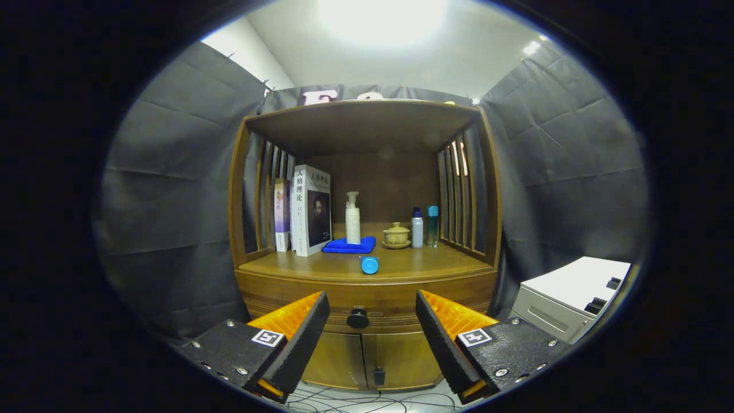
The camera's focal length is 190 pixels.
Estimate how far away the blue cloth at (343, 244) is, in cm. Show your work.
Physical size ≈ 13.9 cm
Edges: (326, 244), (375, 244)
Apparent size = 375 - 326 = 49 px
Depth = focal length × physical size / apparent size = 190 × 13.9 / 49 = 53.9 cm
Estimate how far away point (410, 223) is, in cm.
66.1
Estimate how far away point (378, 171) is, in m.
0.66
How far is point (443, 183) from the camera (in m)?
0.61
